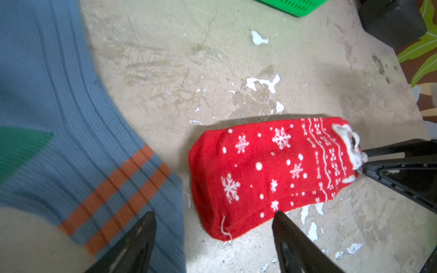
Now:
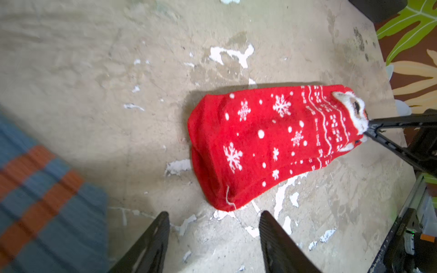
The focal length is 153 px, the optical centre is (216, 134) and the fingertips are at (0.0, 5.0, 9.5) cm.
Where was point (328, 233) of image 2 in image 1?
[355, 246]
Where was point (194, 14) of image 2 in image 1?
[235, 55]
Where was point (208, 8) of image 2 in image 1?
[244, 49]
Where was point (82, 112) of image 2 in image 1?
[166, 125]
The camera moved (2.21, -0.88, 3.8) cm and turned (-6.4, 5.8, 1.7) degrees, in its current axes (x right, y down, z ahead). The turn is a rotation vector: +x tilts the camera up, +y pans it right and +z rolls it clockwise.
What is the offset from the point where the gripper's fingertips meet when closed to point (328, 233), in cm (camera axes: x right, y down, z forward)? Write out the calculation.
Match in image 1: (355, 246)
Lens distortion: small
Corrected for the turn = (355, 246) rotated by (6.4, -5.8, -1.7) degrees = (324, 211)
Parallax in y = 211 − 233 = -22 px
Pixels from centre = 211 − 134 = 77 px
Depth = (focal length × move down − pixels from centre × move ahead) ÷ parallax = (153 × (-0.88) − 77 × 3.8) ÷ (-22) = (-134.64 − 292.6) ÷ (-22) = -427.24 ÷ (-22) = 19.4 cm
Right of the camera ≈ 14.1 cm
Down from the camera ≈ 11.7 cm
From the fingertips = (right, down, depth) − fingertips = (14.1, 11.7, 19.4) − (0.0, 5.0, 9.5) = (14.1, 6.7, 9.9) cm
Between the fingers? no
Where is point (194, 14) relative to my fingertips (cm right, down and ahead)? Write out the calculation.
Match in image 1: (235, 55)
Lens distortion: small
Corrected for the turn = (235, 55) rotated by (6.4, -5.8, -1.7) degrees = (217, 32)
Parallax in x = 217 − 194 = 23 px
Pixels from centre = 217 − 216 = 1 px
Depth = (focal length × move right − pixels from centre × move ahead) ÷ parallax = (153 × 2.21 − 1 × 3.8) ÷ 23 = (338.13 − 3.8) ÷ 23 = 334.33 ÷ 23 = 14.5 cm
Right of the camera ≈ -2.1 cm
Down from the camera ≈ -10.6 cm
From the fingertips = (right, down, depth) − fingertips = (-2.1, -10.6, 14.5) − (0.0, 5.0, 9.5) = (-2.1, -15.6, 5.0) cm
Between the fingers? no
